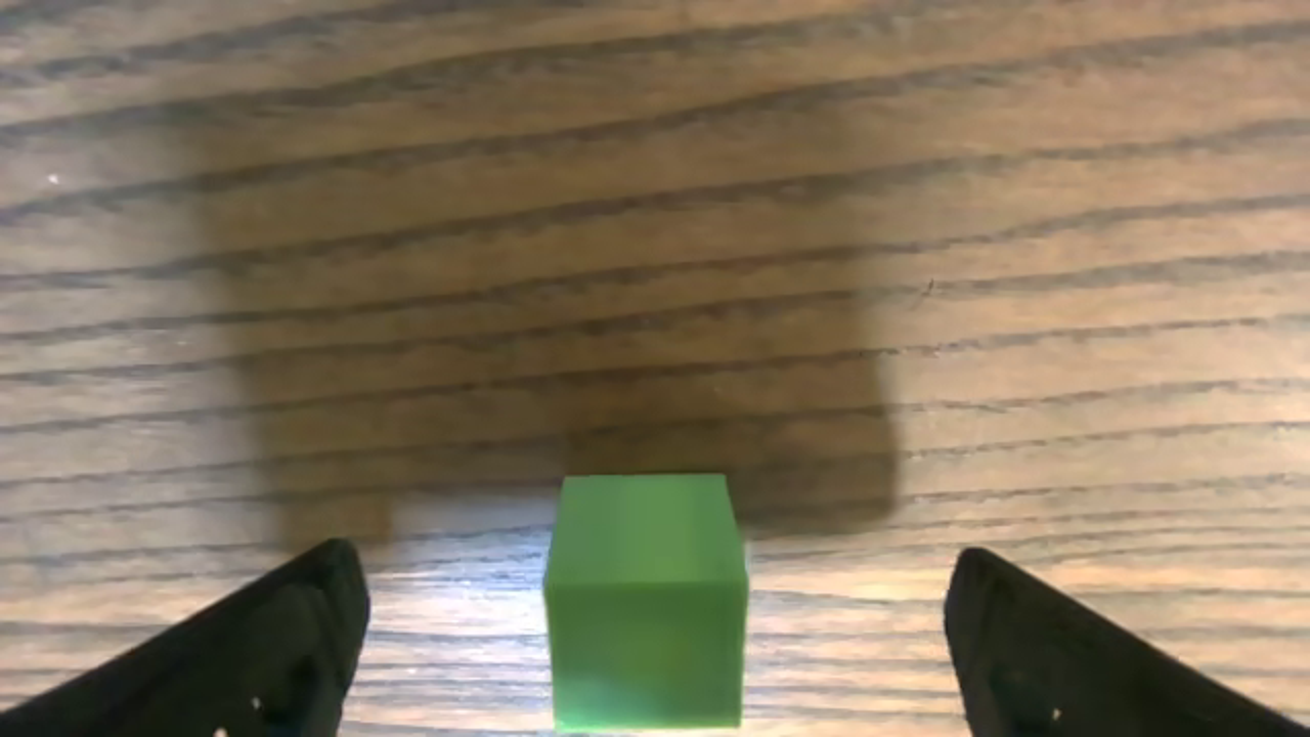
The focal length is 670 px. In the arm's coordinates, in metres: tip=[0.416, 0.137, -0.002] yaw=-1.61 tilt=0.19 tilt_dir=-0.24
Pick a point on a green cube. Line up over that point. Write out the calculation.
Green cube: at (645, 594)
Spot straight below the gripper: (653, 581)
Gap right in the image ~ -0.002 m
Gap up in the image ~ 0.009 m
Image right, in the arm's axes = (cos(yaw), sin(yaw)) = (cos(-1.61), sin(-1.61)) = (-0.039, -0.999)
Image up, in the arm's axes = (-sin(yaw), cos(yaw)) = (0.999, -0.039)
Move = gap right * image right + gap up * image up = -0.002 * (-0.039, -0.999) + 0.009 * (0.999, -0.039) = (0.009, 0.002) m
New position = tip + move = (0.416, 0.137) + (0.009, 0.002) = (0.425, 0.139) m
Distance to move = sqrt(0.009**2 + 0.002**2) = 0.009 m
Lined up to begin with (within 0.02 m)? 0.009 < 0.02, so yes
